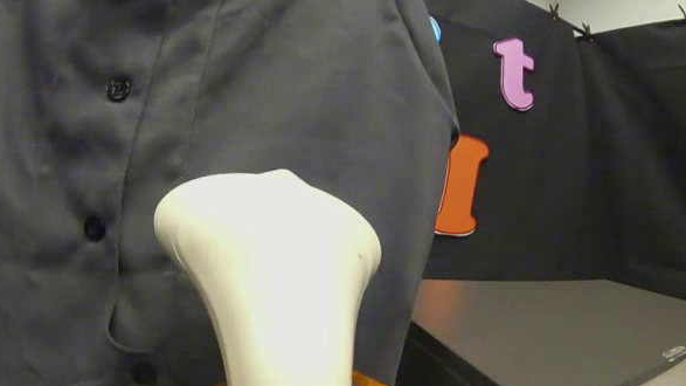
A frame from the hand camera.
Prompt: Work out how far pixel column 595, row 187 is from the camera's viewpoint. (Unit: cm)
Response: ~122.4 cm.

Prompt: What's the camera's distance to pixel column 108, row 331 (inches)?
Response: ~7.3 in.

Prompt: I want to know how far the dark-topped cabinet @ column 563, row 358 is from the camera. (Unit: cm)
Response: ~23.4 cm.

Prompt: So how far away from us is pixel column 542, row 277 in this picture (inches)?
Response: ~46.4 in.

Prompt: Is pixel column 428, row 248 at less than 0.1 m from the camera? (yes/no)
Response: No.

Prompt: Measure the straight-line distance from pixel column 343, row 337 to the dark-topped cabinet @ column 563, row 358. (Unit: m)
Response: ~0.228 m.

